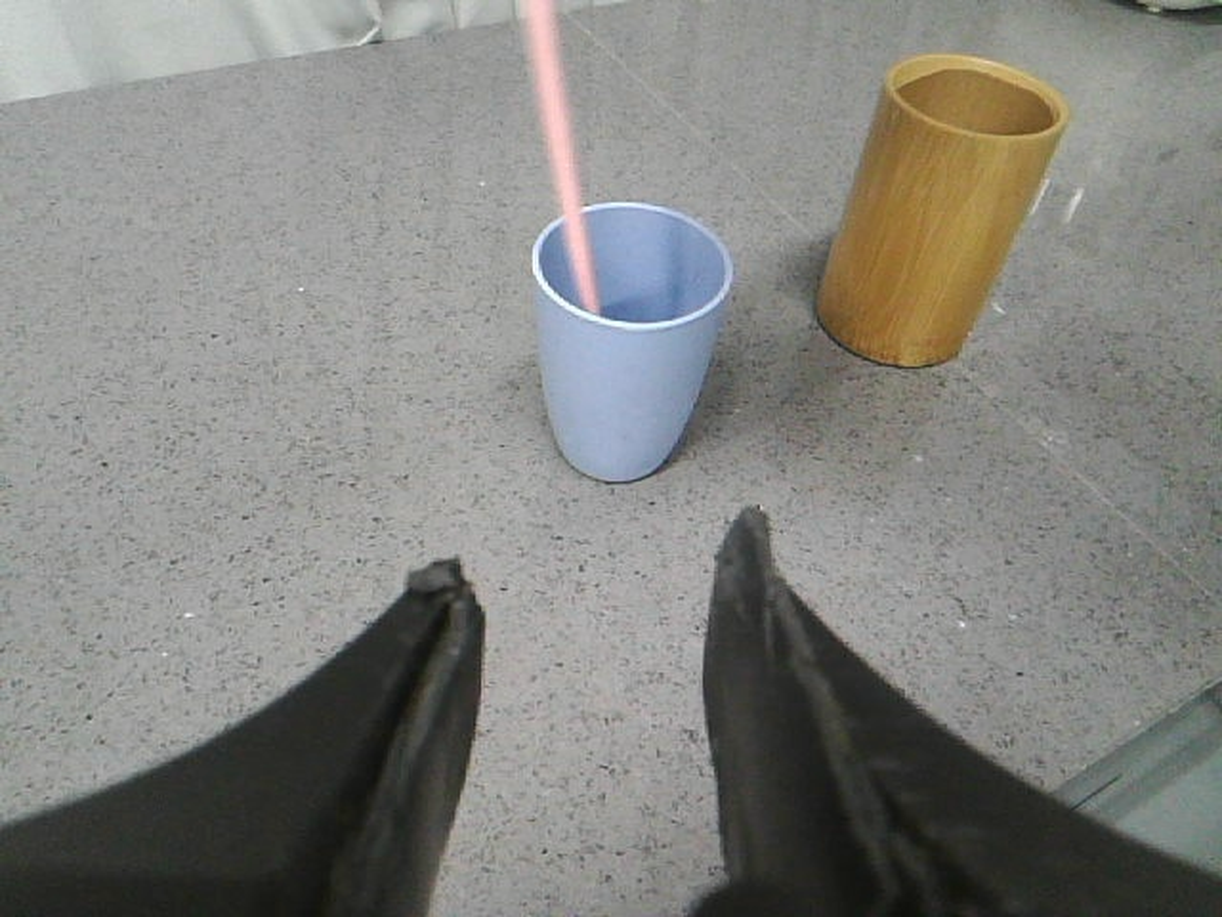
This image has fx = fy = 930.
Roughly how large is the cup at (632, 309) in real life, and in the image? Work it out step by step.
Real span ≈ 11.8 cm
Opposite edges: (632, 203), (632, 478)
Span in the image = 478 − 203 = 275 px
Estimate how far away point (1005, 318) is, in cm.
52.3
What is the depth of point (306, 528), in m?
0.395
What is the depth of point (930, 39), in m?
0.773
